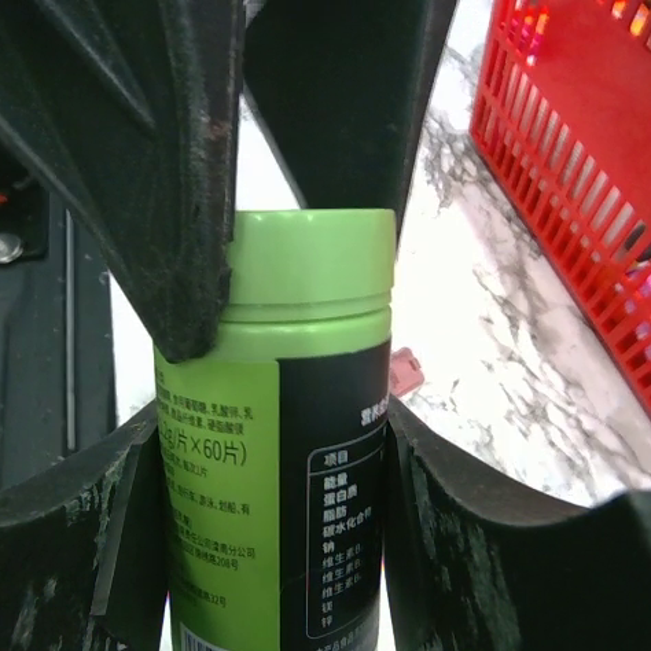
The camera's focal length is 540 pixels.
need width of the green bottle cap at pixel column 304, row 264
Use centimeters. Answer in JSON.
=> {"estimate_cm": 1.8}
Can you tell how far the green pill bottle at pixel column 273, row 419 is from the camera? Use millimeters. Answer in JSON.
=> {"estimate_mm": 92}
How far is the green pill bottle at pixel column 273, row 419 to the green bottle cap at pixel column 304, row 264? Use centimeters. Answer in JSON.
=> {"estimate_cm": 2.7}
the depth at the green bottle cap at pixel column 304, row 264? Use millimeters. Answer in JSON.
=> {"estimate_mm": 88}
